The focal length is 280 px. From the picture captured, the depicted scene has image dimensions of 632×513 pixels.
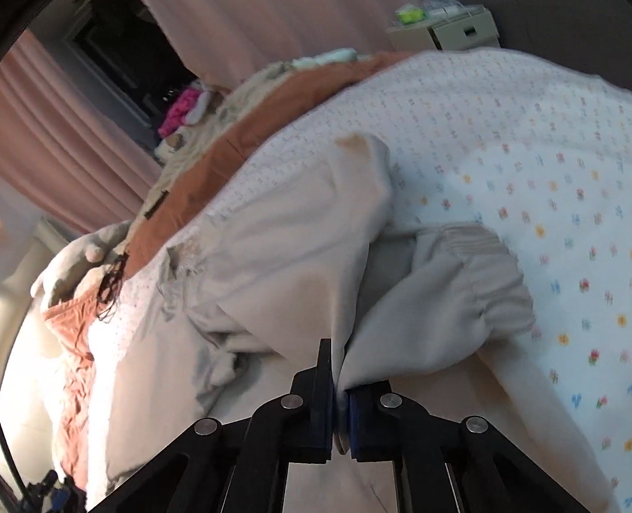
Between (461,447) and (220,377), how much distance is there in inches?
9.06

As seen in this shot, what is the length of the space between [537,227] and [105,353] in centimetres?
98.1

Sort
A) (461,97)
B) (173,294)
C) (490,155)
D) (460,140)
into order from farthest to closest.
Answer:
(173,294) → (461,97) → (460,140) → (490,155)

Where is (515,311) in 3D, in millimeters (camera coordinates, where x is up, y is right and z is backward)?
(-26, 98, -111)

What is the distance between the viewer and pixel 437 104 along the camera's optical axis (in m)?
0.31

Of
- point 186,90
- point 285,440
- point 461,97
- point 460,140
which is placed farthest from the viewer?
point 186,90

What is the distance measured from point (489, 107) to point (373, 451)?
0.35 meters

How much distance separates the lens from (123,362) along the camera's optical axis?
489mm

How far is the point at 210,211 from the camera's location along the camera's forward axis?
59.6 centimetres

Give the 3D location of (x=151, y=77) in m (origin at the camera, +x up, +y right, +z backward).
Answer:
(1.254, -1.160, -1.380)

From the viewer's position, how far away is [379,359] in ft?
0.32

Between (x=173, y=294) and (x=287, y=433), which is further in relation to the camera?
(x=173, y=294)

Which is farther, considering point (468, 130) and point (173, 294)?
point (173, 294)

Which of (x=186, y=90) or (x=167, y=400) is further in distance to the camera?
(x=186, y=90)

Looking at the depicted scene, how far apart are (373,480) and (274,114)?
0.67 metres

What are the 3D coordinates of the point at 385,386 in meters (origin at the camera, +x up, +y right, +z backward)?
(-0.047, 0.025, -0.092)

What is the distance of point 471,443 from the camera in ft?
0.18

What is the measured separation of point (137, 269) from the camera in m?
0.68

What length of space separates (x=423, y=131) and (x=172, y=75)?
190.8 centimetres

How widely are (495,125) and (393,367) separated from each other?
0.900 feet

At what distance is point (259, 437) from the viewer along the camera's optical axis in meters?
0.07

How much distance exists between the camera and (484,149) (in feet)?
0.71

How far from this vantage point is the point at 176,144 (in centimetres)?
131.0
